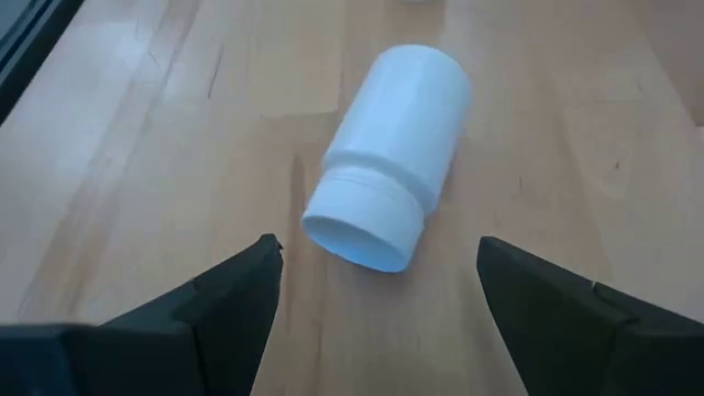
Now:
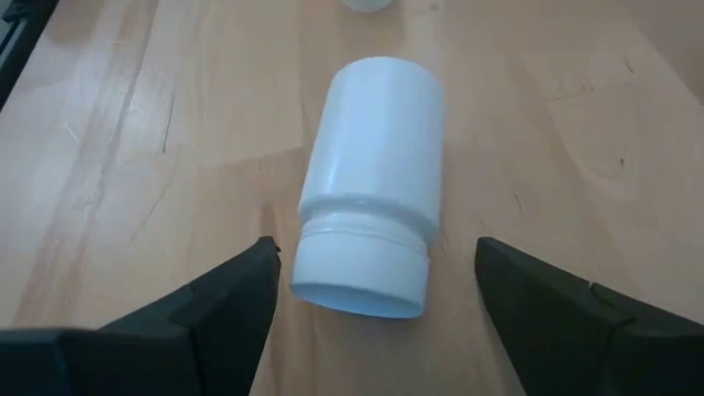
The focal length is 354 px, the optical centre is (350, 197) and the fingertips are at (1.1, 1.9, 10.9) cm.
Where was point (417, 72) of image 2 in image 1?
[450, 64]
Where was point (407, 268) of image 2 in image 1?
[402, 222]
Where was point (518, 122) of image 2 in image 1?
[531, 123]
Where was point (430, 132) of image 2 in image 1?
[449, 116]
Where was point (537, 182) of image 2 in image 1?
[538, 178]
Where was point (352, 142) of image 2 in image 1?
[379, 112]
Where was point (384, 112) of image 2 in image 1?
[413, 93]
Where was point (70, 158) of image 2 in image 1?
[118, 93]
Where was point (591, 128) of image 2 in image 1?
[596, 135]
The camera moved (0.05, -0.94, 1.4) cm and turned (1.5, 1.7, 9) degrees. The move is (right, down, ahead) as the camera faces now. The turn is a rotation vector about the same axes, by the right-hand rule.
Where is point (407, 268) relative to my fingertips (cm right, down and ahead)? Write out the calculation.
Same point in image 1: (402, 222)
Lens distortion: small
Without the rotation = (402, 222) rotated by (-1.5, -1.7, -9) degrees = (395, 224)
Parallax in y = 224 − 268 = -44 px
Pixels from centre = 224 − 197 = 27 px
Depth = (focal length × move down − pixels from centre × move ahead) / parallax = (354 × (-0.94) − 27 × 1.4) / (-44) = (-332.76 − 37.8) / (-44) = -370.56 / (-44) = 8.4 cm
Right of the camera = (x − centre x) × depth / focal length = (407 − 350) × 8.4 / 354 = 1.4 cm
Down from the camera = (y − centre y) × depth / focal length = (268 − 197) × 8.4 / 354 = 1.7 cm
Offset = (right, down, depth) − fingertips = (1.4, 1.7, 8.4) − (1.1, 1.9, 10.9) = (0.3, -0.2, -2.5) cm
Between the fingers? maybe
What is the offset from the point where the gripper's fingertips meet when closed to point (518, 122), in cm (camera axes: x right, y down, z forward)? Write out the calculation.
Same point in image 1: (531, 123)
Lens distortion: small
Without the rotation = (531, 123) rotated by (-1.5, -1.7, -9) degrees = (504, 108)
Parallax in x = 504 − 518 = -14 px
Pixels from centre = 504 − 350 = 154 px
Depth = (focal length × move right − pixels from centre × move ahead) / parallax = (354 × 0.05 − 154 × 1.4) / (-14) = (17.7 − 215.6) / (-14) = -197.9 / (-14) = 14.1 cm
Right of the camera = (x − centre x) × depth / focal length = (518 − 350) × 14.1 / 354 = 6.7 cm
Down from the camera = (y − centre y) × depth / focal length = (122 − 197) × 14.1 / 354 = -3.0 cm
Offset = (right, down, depth) − fingertips = (6.7, -3.0, 14.1) − (1.1, 1.9, 10.9) = (5.6, -4.9, 3.2) cm
Between the fingers? no
